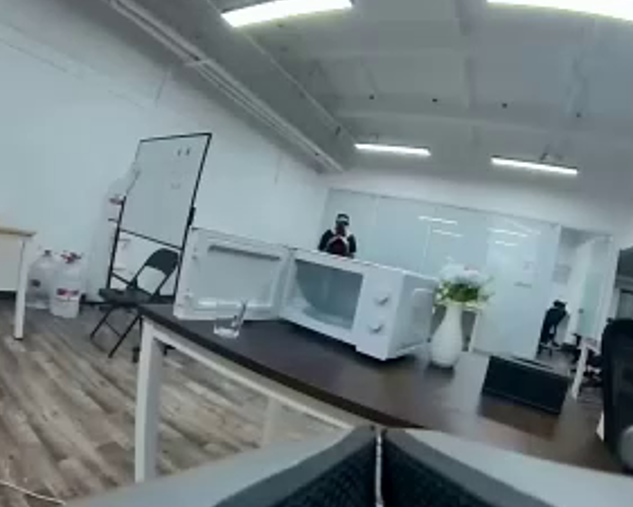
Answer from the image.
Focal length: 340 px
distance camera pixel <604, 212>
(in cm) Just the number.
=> 427.6
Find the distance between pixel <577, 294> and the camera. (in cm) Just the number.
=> 445.3
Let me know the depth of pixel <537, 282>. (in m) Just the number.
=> 4.675
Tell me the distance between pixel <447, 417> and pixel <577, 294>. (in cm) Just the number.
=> 552.2
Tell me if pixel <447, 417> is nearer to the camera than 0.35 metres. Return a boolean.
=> False
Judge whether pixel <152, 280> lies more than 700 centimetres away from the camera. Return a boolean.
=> False
